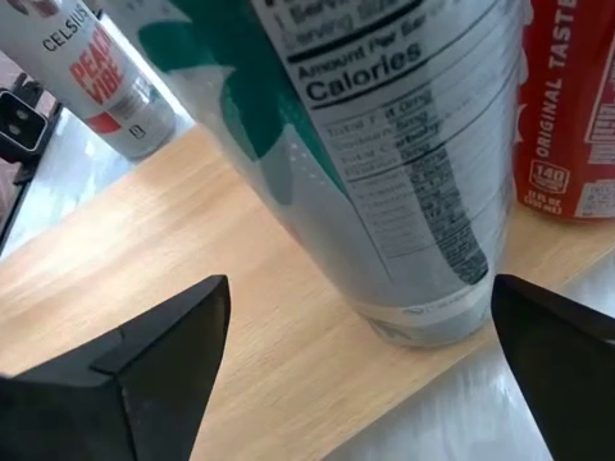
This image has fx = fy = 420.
> In the gripper's own coordinates, how far up or down is the can at (x=48, y=32) from its approach axis?
Up 0.077 m
> What's the along-axis gap between the gripper tips and the can at (x=48, y=32)?
0.169 m
> Need to know: does aligning with the can at (x=48, y=32) require a leftward move of the jaws? Reply YES or NO.
YES
